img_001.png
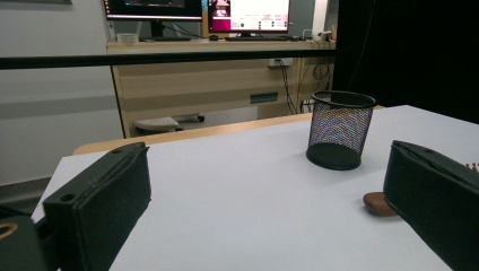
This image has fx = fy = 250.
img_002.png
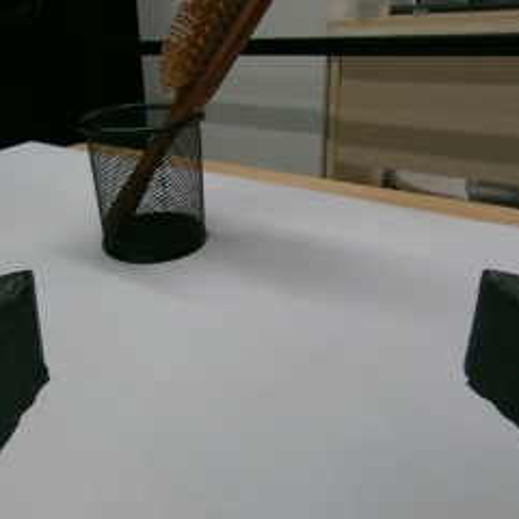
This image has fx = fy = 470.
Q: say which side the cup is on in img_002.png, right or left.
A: Left.
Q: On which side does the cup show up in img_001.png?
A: Right.
